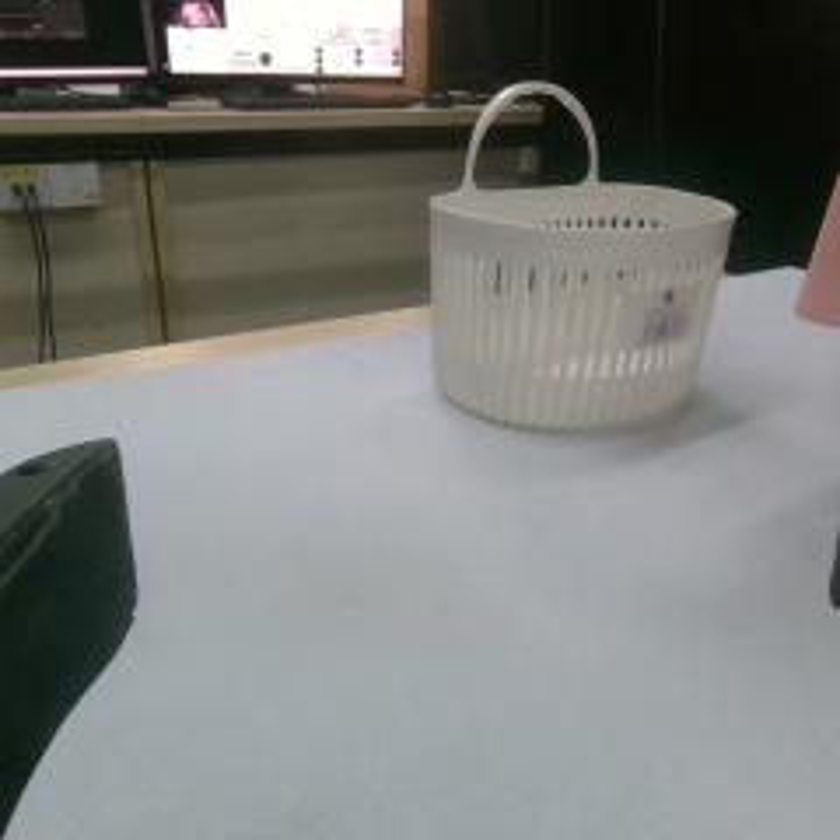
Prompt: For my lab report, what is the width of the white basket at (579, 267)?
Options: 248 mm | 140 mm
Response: 140 mm

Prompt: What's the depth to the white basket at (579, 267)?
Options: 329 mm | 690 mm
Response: 329 mm

